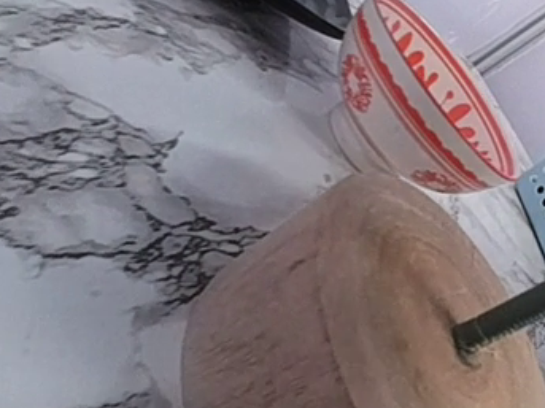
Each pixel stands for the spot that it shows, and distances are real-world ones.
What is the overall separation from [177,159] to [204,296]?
50mm

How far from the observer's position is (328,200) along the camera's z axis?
123mm

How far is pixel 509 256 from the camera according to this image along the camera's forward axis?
36.1 centimetres

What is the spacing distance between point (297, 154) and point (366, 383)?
14.1 cm

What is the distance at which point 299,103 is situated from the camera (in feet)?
0.823

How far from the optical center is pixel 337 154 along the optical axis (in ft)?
0.820

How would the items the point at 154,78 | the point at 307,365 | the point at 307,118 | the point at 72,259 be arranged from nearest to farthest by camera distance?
the point at 307,365 < the point at 72,259 < the point at 154,78 < the point at 307,118

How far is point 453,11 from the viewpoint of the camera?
65.9 centimetres

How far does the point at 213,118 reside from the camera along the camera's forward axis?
7.76 inches

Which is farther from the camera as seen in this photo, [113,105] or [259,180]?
[259,180]

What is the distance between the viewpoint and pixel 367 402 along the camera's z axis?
0.092 meters

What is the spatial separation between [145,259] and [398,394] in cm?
7.5

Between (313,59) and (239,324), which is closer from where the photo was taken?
(239,324)

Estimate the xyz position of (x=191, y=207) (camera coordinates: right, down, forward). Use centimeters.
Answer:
(-2.5, 0.1, 16.3)

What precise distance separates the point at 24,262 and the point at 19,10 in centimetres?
8.8

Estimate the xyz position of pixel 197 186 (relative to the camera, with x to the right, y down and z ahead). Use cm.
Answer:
(-2.4, -0.6, 17.0)

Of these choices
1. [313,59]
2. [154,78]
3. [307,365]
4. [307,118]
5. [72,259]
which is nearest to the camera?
[307,365]

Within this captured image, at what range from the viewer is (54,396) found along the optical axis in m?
0.102

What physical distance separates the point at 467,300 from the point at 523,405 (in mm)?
34

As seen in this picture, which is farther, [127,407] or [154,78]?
[154,78]

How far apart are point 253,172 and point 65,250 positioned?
8.7 cm

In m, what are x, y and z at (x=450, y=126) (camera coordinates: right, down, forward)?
(0.068, -0.031, 0.197)

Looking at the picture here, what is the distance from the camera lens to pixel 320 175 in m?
0.228
